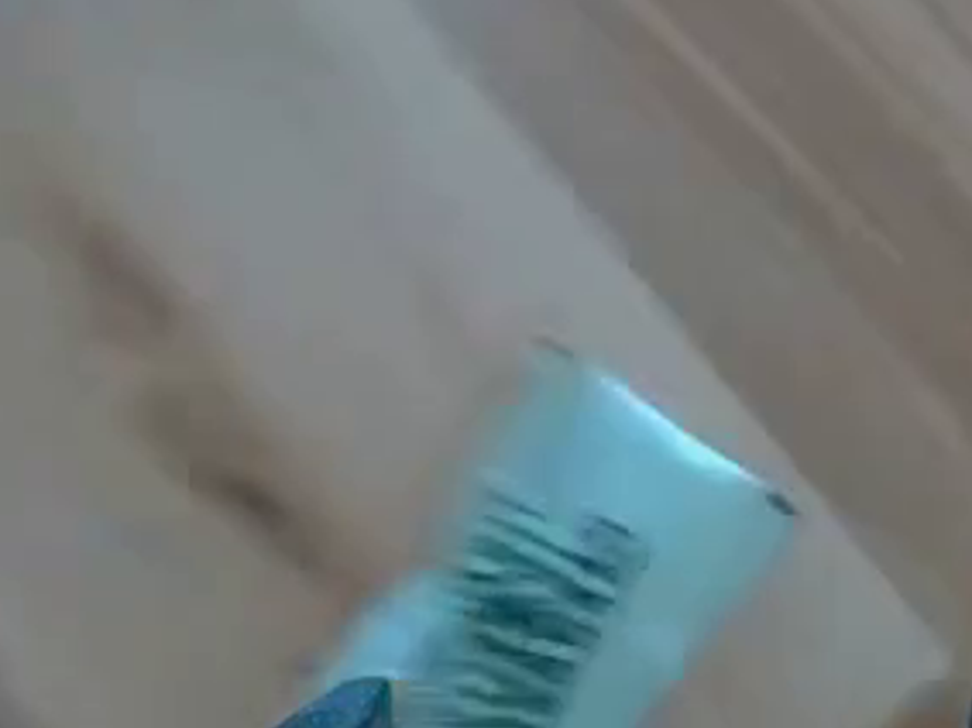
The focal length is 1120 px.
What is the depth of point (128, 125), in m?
0.132
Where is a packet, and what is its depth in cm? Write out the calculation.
Position in the image: (547, 626)
Edges: (416, 566), (643, 725)
Span in the image = sqrt((643 - 416)**2 + (725 - 566)**2) = 277 px
Physical span ~ 3.2 cm
Distance = focal length * physical span / span in the image = 1120 * 3.2 / 277 = 12.9 cm
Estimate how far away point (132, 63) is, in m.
0.131
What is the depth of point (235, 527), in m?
0.132
